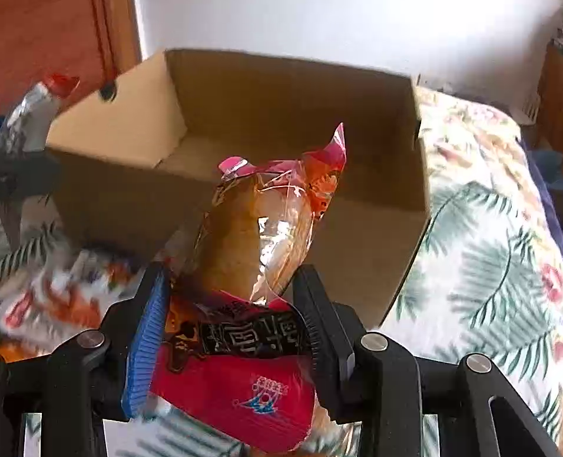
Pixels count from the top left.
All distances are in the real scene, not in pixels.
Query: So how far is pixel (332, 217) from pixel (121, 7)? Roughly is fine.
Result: 2189 millimetres
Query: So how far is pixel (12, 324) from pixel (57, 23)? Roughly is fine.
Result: 1044 millimetres
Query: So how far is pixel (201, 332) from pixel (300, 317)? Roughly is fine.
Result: 28 millimetres
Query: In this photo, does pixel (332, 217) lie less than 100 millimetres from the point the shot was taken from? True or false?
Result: false
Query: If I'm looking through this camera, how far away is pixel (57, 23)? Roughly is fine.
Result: 825 millimetres
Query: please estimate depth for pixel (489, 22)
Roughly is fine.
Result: 1475 millimetres
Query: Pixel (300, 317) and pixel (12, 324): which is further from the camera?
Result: pixel (12, 324)
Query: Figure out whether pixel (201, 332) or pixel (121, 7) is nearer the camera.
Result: pixel (201, 332)
